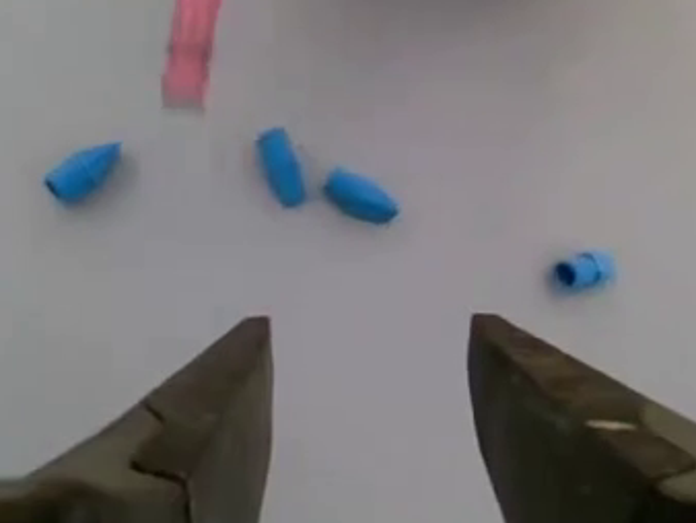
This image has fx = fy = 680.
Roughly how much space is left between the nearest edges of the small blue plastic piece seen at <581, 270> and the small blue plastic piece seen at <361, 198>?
5.6cm

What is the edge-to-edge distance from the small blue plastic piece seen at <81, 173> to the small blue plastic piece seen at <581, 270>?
14.4cm

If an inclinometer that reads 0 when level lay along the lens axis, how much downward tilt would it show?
67 deg

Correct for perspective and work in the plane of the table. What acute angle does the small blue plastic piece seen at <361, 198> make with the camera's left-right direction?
26 deg

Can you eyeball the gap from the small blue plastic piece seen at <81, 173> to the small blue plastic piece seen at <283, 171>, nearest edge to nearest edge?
4.2cm

